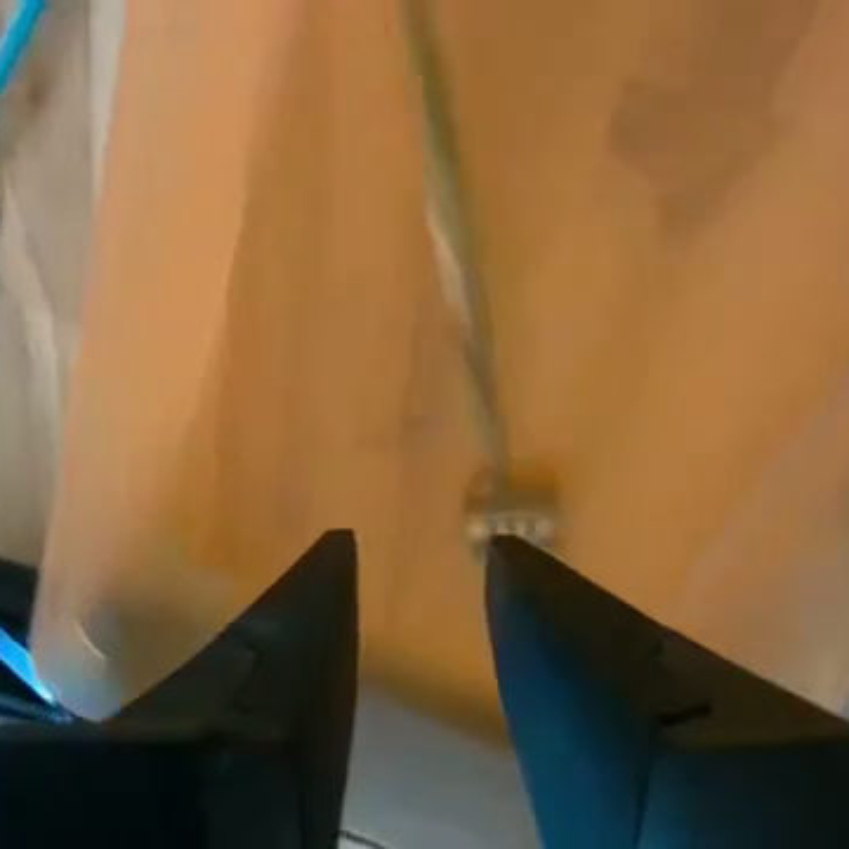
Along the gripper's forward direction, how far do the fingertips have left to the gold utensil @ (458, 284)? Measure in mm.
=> 111 millimeters ahead.
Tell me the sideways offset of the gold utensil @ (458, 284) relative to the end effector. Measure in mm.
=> Around 18 millimeters right.
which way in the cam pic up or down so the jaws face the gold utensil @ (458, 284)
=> Shift up, then it points at the gold utensil @ (458, 284).
